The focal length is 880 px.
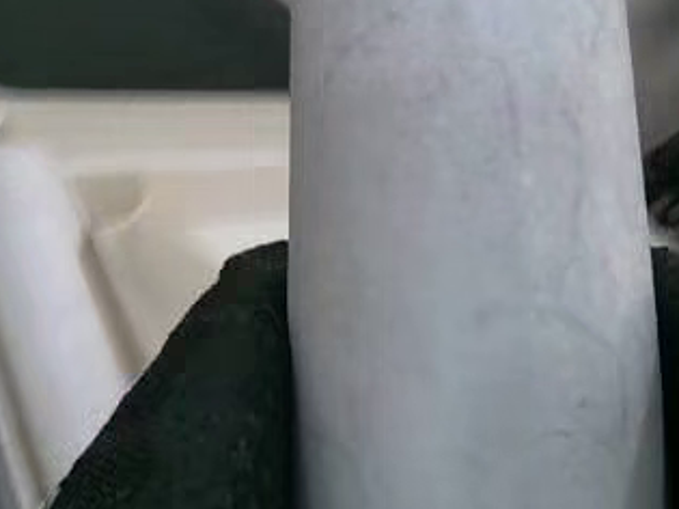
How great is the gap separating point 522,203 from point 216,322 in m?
0.03

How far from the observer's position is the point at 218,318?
7.9cm

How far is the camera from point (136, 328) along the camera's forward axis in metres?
0.31

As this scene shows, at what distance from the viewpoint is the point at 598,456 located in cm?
7.1

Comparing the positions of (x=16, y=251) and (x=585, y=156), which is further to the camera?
(x=16, y=251)

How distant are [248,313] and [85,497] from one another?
23 millimetres

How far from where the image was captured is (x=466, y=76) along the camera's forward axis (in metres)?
0.07

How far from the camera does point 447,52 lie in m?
0.07

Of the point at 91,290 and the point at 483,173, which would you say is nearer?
the point at 483,173

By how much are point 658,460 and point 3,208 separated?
0.30 metres

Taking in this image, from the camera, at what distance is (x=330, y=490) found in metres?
0.08

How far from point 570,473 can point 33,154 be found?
31.9 cm

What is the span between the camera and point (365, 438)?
7.4cm

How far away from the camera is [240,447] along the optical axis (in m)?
0.07

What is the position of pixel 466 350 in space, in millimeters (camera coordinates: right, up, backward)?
(10, -8, -72)

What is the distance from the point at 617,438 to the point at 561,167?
0.02 meters

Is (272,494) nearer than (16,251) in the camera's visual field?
Yes

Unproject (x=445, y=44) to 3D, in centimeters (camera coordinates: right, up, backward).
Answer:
(0.9, 1.8, -7.5)

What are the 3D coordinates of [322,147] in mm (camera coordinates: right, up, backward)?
(-2, 10, -80)

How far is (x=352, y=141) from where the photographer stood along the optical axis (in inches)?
3.04

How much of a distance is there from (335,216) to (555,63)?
0.02 meters
